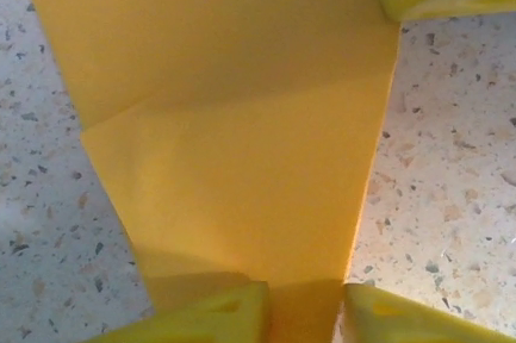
Estimate the straight-line distance from the gripper tips to the orange-yellow sheet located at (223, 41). I need it in inches. Leave out the unit.

2.6

